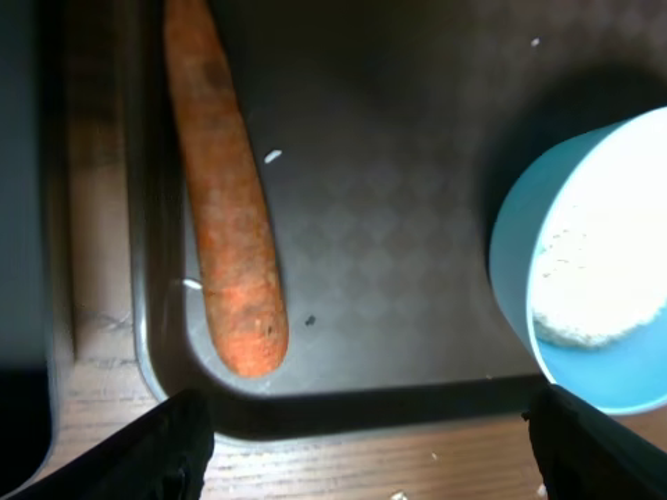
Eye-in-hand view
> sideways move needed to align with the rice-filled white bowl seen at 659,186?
Right by 12.7 cm
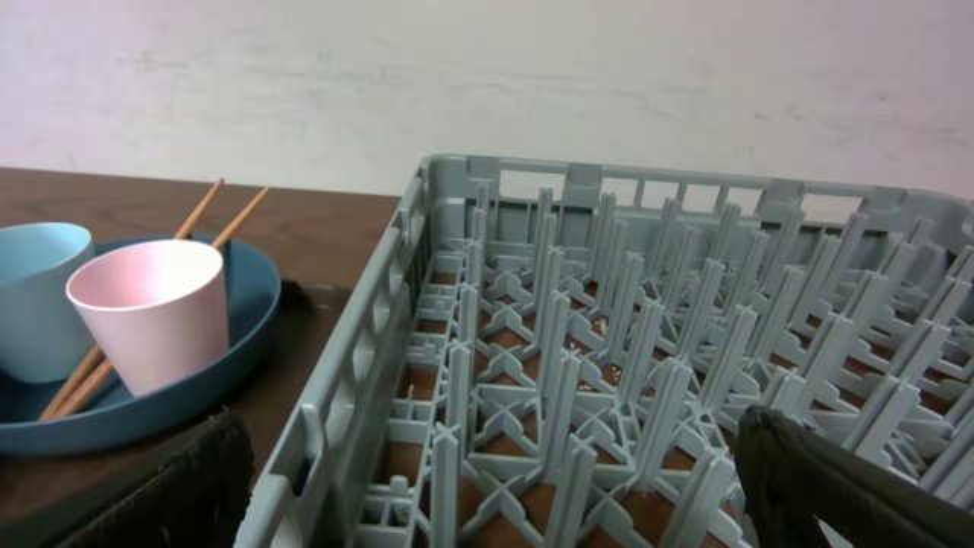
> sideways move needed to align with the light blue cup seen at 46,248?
Left by 28.1 cm
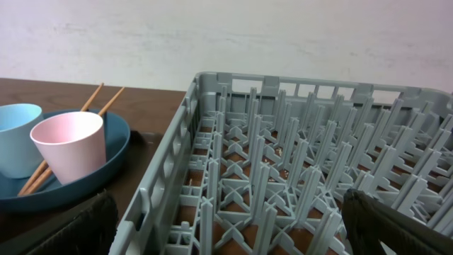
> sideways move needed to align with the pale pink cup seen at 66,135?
Left by 21.1 cm
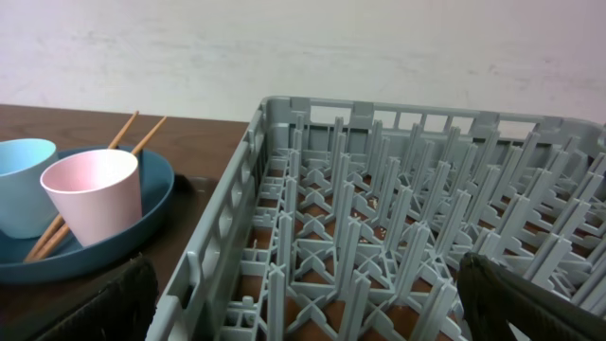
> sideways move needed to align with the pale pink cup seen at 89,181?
Left by 21.1 cm
